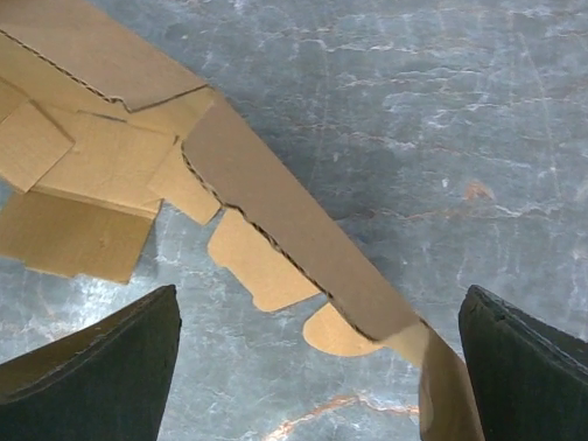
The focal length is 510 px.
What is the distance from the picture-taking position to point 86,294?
32.2 centimetres

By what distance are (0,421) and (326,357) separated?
26.6 cm

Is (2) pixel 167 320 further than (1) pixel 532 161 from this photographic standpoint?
No

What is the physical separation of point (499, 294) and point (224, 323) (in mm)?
180

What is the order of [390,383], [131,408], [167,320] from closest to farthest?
1. [131,408]
2. [167,320]
3. [390,383]

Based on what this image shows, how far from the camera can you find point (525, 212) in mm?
322

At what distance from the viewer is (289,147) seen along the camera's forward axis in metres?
0.324

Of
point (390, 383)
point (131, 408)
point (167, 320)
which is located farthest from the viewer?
point (390, 383)

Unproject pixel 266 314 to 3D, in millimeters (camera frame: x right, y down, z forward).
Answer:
(-17, 60, 321)

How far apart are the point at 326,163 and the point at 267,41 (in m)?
0.086

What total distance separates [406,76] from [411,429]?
0.229 meters

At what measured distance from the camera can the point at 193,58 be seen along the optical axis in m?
0.325

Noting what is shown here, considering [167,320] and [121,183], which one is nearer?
[167,320]

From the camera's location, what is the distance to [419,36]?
325mm

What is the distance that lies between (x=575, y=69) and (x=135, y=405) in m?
0.337

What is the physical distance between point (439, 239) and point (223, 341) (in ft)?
0.502

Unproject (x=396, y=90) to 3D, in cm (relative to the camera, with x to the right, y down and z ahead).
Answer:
(6.6, -8.4, 32.4)

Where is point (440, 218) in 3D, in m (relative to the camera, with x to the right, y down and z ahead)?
(0.095, -0.001, 0.322)

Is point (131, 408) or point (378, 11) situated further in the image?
point (378, 11)

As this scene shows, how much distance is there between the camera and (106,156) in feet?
1.056

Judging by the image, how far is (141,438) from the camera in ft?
0.386

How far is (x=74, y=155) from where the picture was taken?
1.057 ft

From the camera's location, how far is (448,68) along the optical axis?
32.4 centimetres
